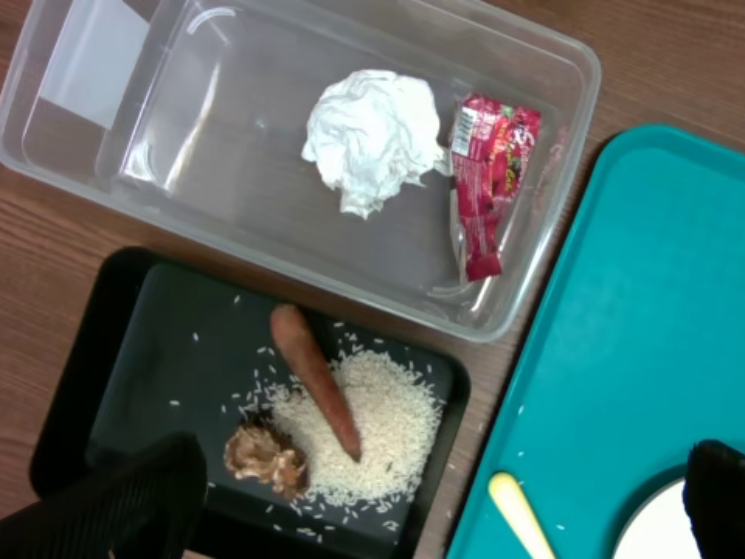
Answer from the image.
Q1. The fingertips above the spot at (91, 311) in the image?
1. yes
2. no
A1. 2

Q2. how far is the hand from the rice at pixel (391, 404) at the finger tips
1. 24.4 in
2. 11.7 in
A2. 2

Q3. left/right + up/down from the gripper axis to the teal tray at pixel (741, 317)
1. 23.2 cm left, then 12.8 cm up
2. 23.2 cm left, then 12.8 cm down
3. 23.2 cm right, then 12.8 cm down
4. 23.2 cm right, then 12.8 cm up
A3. 3

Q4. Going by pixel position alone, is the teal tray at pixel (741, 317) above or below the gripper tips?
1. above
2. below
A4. 1

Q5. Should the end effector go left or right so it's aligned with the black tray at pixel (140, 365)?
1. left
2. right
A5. 1

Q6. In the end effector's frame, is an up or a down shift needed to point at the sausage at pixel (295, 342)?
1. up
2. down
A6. 2

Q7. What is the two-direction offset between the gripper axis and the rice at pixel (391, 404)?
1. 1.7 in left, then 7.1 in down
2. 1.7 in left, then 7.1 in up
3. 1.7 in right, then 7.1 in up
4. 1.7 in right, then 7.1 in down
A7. 1

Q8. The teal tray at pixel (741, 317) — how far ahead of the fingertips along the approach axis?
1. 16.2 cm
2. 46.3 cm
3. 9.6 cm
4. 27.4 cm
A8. 4

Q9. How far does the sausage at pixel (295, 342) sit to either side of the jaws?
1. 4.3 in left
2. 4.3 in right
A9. 1

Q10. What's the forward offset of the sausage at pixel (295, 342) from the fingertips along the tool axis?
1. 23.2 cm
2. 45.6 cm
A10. 1

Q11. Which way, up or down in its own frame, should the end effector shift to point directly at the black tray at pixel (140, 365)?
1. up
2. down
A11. 2

